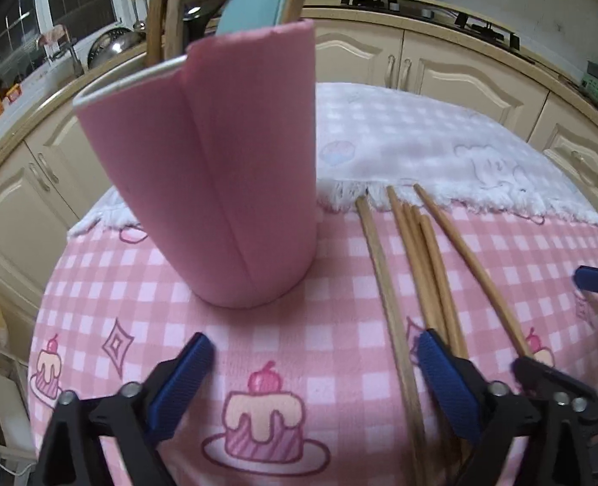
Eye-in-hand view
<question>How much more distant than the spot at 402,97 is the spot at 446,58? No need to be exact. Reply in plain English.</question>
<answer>It's 22 centimetres farther away.</answer>
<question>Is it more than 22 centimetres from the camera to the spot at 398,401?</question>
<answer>No.</answer>
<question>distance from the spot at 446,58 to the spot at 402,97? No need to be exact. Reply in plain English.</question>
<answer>approx 46 centimetres</answer>
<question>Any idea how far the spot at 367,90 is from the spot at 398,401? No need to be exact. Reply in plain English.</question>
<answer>Around 30 centimetres.</answer>
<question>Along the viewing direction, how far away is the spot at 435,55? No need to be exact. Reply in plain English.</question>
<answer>48 centimetres from the camera.</answer>
